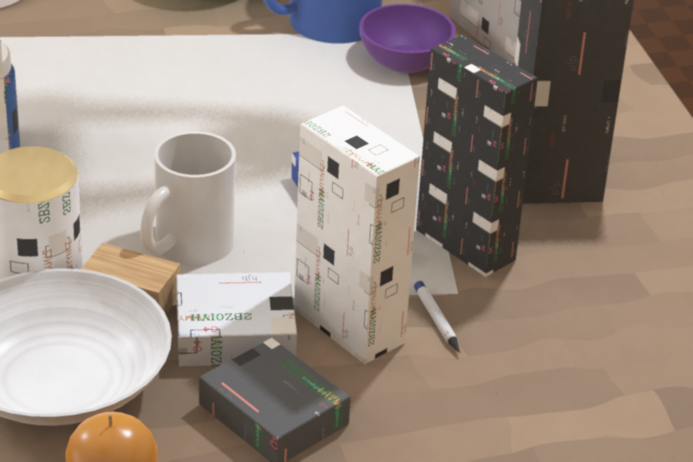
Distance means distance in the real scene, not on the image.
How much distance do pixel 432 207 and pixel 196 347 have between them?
0.832 ft

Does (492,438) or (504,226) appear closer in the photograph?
(492,438)

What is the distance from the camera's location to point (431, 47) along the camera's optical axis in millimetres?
1849

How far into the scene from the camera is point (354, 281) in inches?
56.86

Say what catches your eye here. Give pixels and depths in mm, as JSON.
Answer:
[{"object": "can", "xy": [38, 211], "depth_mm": 1456}, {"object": "bowl", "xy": [404, 35], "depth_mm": 1860}]

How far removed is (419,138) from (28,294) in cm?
42.2

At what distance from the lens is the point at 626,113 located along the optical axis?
5.855 feet

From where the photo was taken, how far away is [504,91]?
1468mm

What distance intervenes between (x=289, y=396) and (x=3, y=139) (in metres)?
0.325

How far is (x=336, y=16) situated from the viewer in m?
1.844

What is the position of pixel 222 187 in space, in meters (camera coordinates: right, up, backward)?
(-0.099, 0.035, -1.535)

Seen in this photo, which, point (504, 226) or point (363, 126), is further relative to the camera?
point (504, 226)

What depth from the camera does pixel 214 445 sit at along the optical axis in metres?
1.398

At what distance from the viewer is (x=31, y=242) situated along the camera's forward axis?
147.2cm

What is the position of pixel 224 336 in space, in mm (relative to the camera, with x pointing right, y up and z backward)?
(-92, -80, -1452)

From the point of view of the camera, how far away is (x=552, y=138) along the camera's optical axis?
162.1 cm

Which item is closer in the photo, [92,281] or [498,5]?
[92,281]

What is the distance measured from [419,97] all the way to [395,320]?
0.371 metres
